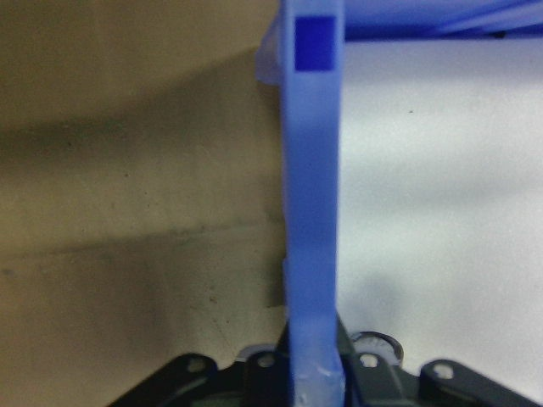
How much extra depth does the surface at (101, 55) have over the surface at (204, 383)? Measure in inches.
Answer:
3.9 in
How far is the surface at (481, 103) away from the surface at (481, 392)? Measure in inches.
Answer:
6.9 in
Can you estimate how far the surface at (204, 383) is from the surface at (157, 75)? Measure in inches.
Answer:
6.5 in
